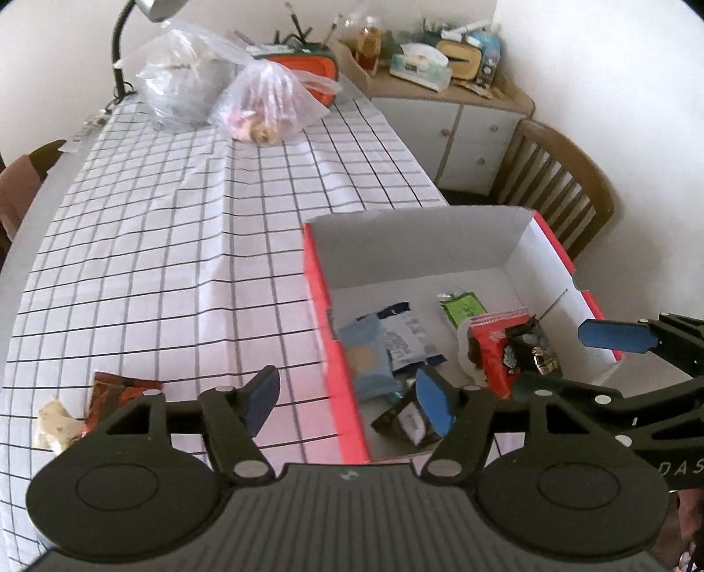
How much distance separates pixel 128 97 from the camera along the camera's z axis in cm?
61.9

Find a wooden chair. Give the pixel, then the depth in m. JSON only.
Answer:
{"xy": [559, 176], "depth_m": 0.815}

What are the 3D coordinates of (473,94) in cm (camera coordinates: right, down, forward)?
(39.0, -62.2, 83.8)

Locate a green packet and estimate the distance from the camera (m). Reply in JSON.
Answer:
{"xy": [462, 308], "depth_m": 0.358}

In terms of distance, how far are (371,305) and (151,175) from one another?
17.64 inches

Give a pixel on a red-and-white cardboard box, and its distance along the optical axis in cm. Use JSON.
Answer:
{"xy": [317, 282], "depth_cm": 26.0}

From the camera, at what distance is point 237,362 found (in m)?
0.316

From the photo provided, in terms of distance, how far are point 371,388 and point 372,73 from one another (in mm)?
842

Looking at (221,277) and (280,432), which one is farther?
(221,277)

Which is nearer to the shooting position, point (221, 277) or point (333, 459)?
point (333, 459)

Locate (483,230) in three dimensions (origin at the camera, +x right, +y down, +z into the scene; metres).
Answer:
(0.157, -0.073, 0.358)

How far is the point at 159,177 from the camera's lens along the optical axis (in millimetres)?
474

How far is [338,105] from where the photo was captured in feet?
2.237

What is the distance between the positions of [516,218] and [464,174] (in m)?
0.765

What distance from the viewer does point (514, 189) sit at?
3.309 feet

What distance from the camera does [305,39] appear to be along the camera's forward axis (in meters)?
0.565

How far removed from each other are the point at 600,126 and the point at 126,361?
3.785 feet

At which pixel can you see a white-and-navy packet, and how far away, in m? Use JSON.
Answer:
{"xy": [405, 339], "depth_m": 0.330}

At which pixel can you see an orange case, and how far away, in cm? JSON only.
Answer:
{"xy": [310, 66], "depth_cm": 52.5}

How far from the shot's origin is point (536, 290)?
0.367 m

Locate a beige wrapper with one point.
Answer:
[53,423]

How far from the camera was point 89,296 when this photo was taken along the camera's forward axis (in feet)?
1.080

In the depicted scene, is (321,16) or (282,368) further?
(321,16)
